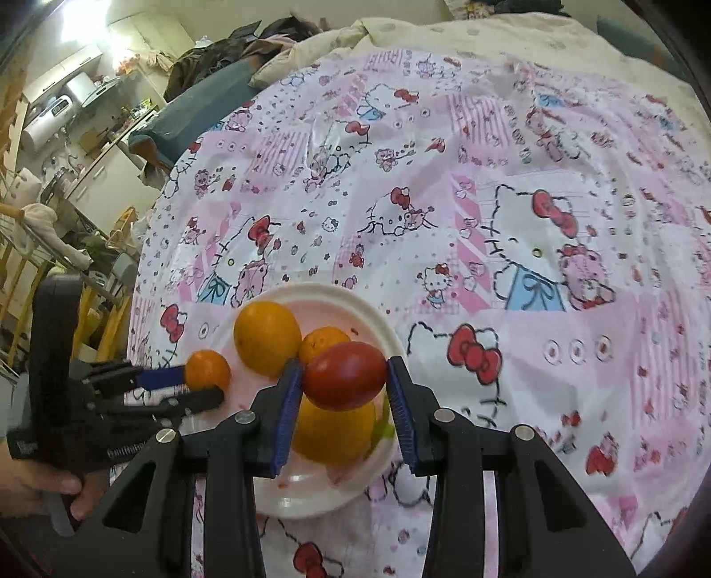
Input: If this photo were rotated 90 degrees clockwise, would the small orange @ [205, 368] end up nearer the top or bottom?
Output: top
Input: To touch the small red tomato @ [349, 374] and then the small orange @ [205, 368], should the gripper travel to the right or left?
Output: left
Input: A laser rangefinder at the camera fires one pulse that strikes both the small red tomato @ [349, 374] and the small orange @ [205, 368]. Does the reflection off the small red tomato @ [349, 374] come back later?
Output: no
